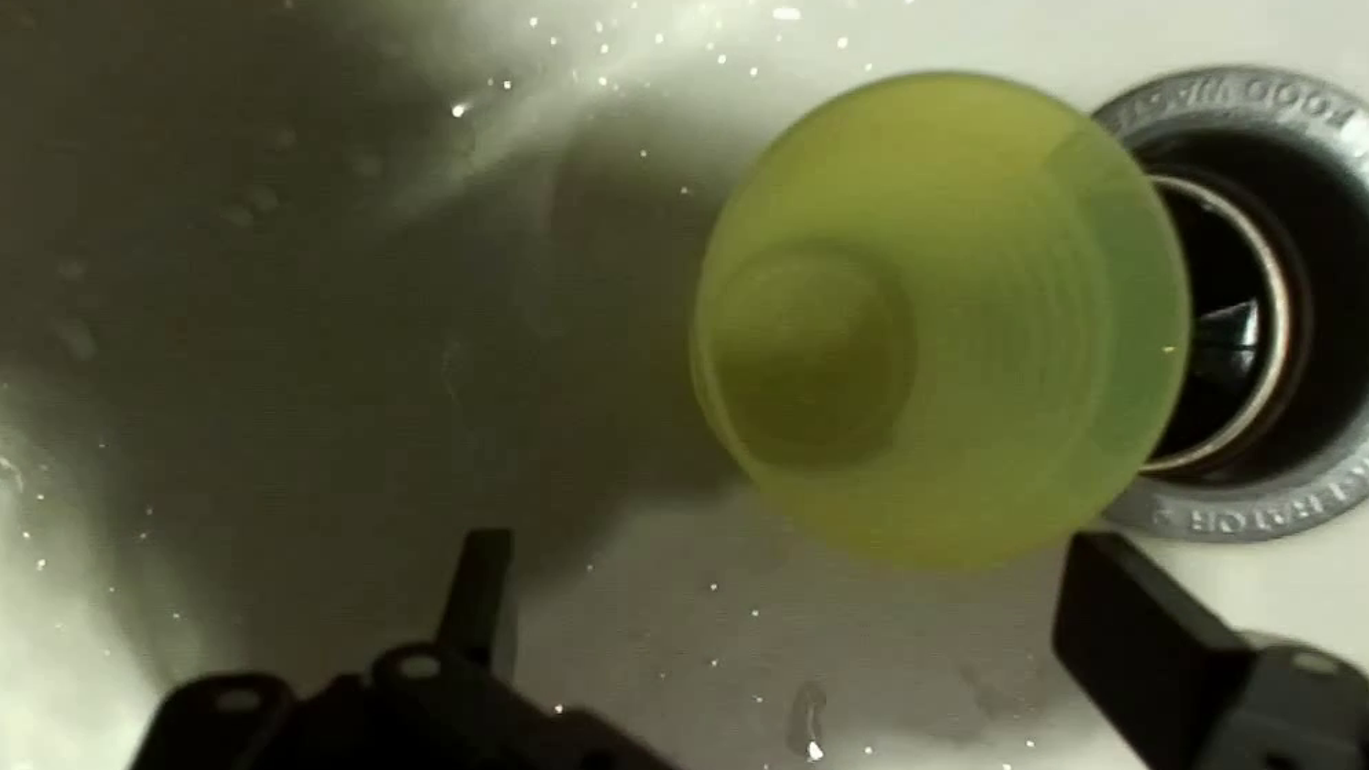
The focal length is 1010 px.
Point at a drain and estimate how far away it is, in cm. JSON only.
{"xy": [1309, 203], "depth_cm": 24.0}
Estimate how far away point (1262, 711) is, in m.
0.103
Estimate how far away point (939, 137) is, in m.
0.160
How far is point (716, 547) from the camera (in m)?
0.237
